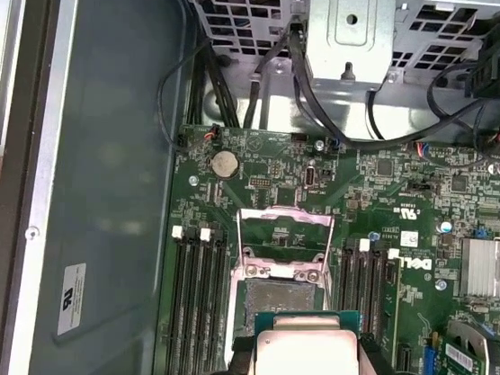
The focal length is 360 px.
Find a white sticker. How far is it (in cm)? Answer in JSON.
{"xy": [73, 297], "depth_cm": 16.2}
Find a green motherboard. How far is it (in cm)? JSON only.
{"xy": [271, 166], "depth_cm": 27.7}
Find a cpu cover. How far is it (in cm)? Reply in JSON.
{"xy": [283, 217], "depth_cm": 27.4}
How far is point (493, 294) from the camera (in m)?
0.258
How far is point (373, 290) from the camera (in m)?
0.264
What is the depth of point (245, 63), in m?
0.300
